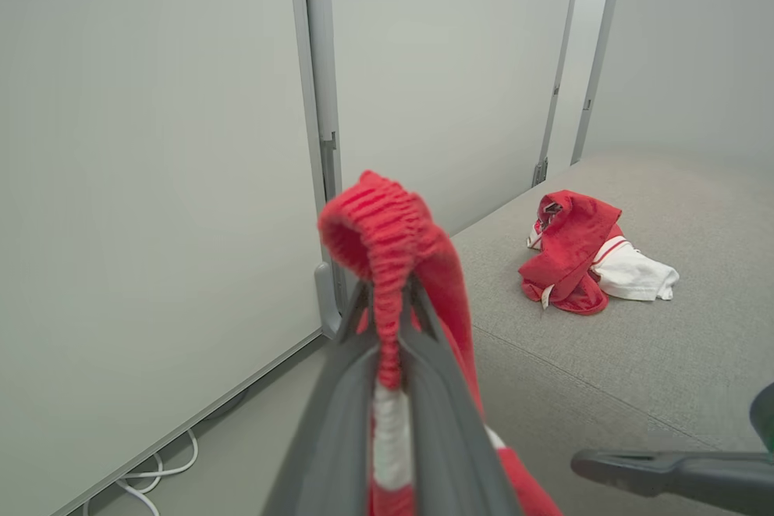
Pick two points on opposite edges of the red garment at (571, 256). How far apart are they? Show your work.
Actual span ≈ 13.8 cm
Endpoints: (557, 306), (589, 197)
Span in the image = √((589 − 557)² + (306 − 197)²) = 114 px
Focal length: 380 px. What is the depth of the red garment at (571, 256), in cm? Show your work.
Distance = focal length × actual span / span in the image = 380 × 13.8 / 114 = 46.0 cm
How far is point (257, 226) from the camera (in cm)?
65.5
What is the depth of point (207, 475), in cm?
66.3
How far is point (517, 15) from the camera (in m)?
1.051
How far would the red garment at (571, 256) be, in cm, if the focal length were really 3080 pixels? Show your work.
Distance = focal length × actual span / span in the image = 3080 × 13.8 / 114 = 372.8 cm
